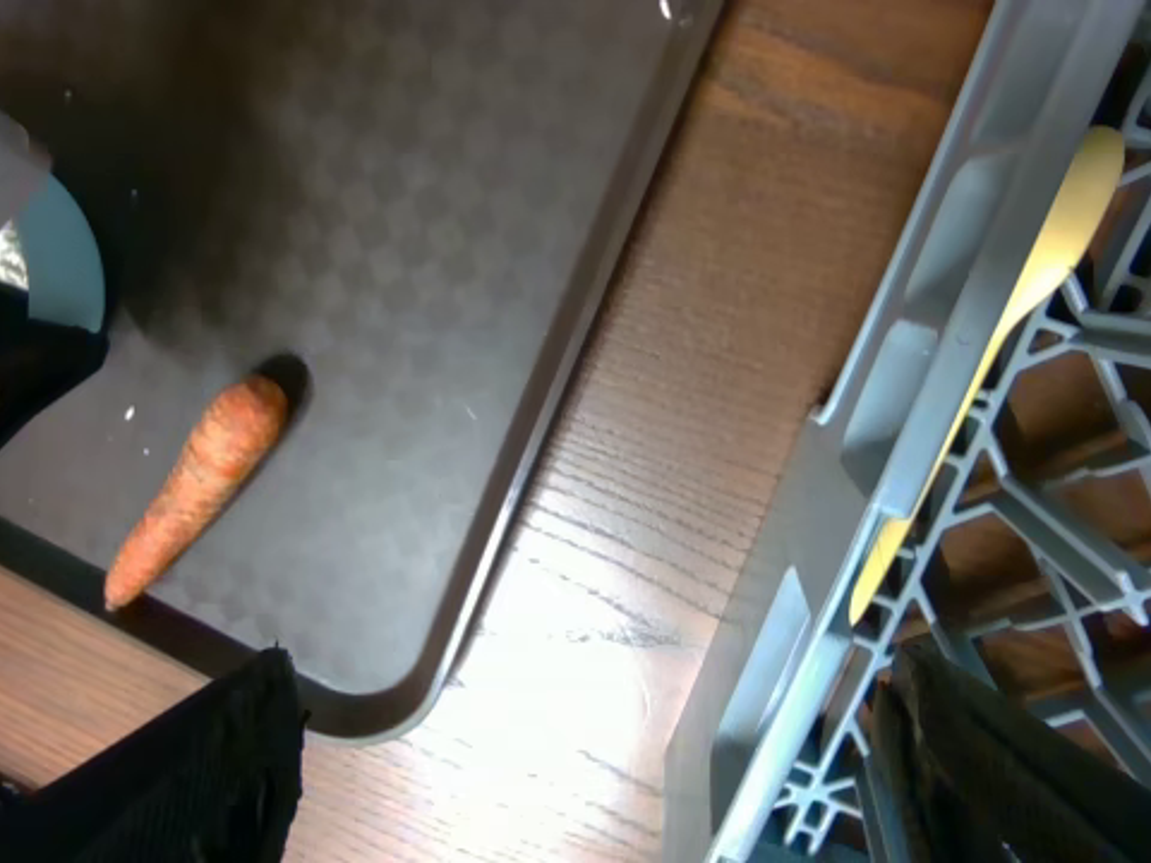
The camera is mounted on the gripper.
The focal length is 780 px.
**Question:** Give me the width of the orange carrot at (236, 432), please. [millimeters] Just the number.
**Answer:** 22

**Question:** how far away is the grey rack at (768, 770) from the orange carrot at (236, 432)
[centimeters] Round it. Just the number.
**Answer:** 21

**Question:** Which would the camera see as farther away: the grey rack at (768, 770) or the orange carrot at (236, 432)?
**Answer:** orange carrot

